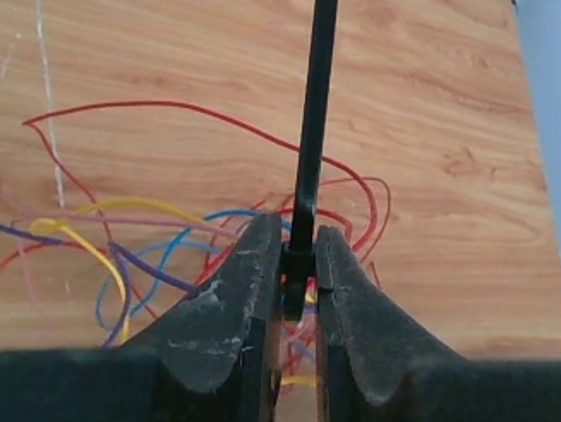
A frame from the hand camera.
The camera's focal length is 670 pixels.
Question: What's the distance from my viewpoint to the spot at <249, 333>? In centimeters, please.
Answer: about 8.9 cm

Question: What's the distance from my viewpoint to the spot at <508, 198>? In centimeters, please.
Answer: about 67.4 cm

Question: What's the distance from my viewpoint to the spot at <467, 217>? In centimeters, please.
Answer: about 62.3 cm

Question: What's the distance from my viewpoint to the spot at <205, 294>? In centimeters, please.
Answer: about 10.2 cm

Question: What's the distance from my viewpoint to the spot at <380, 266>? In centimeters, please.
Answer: about 53.3 cm

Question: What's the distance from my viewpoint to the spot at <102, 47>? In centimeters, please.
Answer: about 41.6 cm

